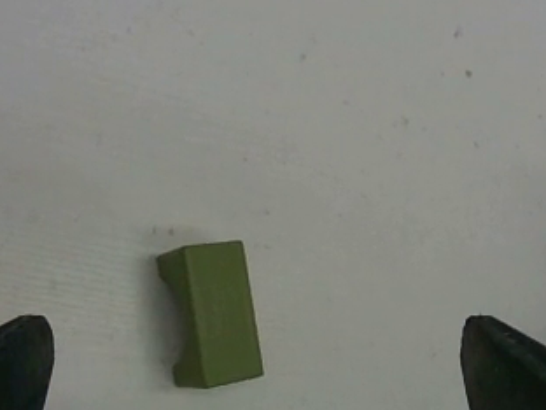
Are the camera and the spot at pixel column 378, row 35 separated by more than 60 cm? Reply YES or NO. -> NO
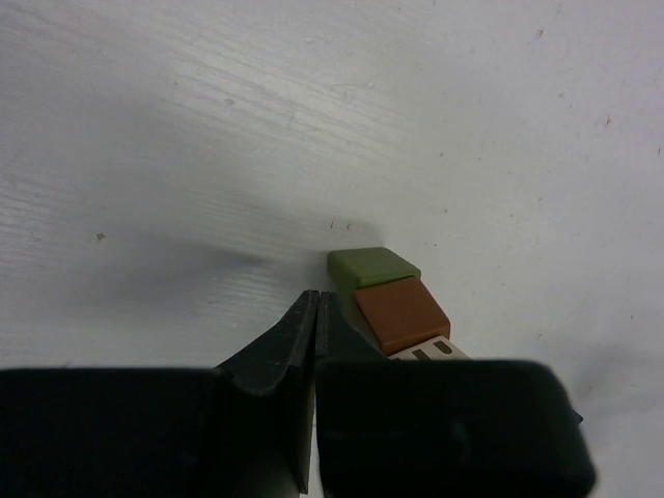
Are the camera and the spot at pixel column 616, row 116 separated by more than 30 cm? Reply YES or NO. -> NO
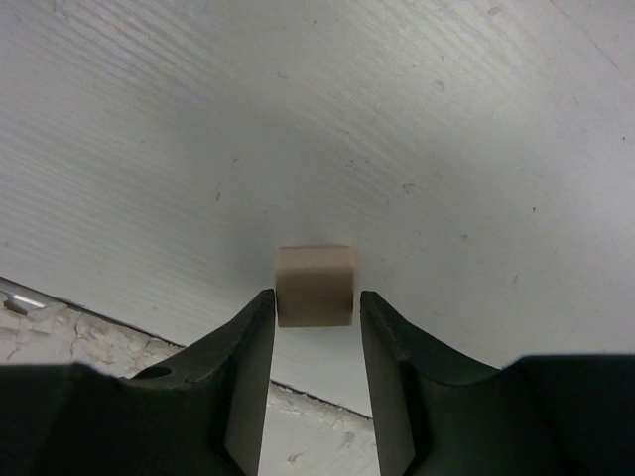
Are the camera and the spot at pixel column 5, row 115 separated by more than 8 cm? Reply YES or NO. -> YES
